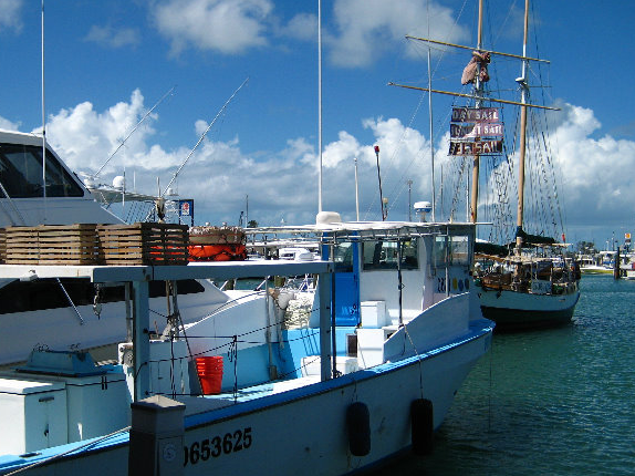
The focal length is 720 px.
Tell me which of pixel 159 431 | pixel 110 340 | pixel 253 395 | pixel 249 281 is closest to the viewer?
pixel 159 431

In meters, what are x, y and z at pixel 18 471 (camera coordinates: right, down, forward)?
(-2.69, 2.09, 6.23)

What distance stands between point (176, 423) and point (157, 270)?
329 cm

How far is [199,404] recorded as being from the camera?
8854 mm

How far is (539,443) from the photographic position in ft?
44.6

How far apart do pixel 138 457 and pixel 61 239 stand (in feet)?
11.8

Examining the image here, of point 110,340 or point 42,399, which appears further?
point 110,340

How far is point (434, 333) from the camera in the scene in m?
13.0

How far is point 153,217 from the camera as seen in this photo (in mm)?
17503

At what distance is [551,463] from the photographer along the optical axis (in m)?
12.3

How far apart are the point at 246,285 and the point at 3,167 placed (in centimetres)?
2989

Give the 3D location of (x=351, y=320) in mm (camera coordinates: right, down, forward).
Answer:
(611, 1503, 13076)

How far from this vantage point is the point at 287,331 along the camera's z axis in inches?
523

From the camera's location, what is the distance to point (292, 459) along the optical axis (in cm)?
936

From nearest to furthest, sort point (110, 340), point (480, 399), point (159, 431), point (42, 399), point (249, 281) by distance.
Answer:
point (159, 431)
point (42, 399)
point (110, 340)
point (480, 399)
point (249, 281)

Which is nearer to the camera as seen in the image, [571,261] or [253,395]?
[253,395]

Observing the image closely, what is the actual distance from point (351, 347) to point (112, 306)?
4.75 m

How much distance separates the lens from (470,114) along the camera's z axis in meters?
39.9

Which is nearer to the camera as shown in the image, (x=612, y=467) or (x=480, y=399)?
(x=612, y=467)

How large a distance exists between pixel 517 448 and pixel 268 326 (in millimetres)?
5071

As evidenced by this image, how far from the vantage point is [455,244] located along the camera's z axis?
14.6 m

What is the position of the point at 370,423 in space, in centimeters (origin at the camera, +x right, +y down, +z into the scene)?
(78, 274, 1058)

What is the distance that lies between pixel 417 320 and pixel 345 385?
2711mm
